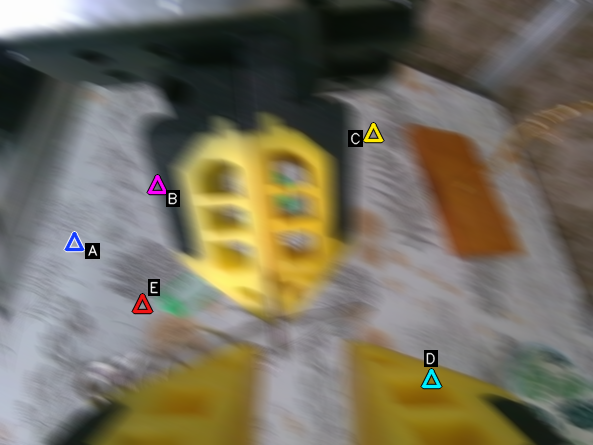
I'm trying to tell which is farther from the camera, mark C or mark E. mark C
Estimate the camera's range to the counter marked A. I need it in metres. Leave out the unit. 0.297
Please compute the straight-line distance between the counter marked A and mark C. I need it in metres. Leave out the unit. 0.401
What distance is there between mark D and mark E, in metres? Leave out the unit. 0.275
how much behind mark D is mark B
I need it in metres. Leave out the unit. 0.025
